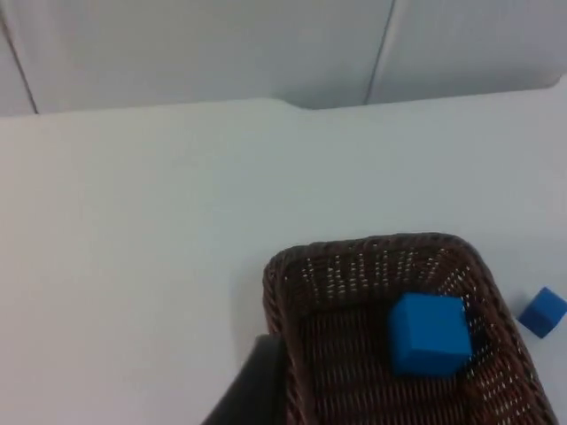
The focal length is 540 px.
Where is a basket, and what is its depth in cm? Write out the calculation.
Position in the image: (283, 284)
Opposite edges: (269, 328), (516, 328)
Apparent size = 516 - 269 = 247 px
Physical size ≈ 20.1 cm
Distance from the camera = focal length × physical size / apparent size = 540 × 20.1 / 247 = 43.9 cm
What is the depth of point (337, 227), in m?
0.58
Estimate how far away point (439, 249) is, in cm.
49.4
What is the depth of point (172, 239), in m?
0.55
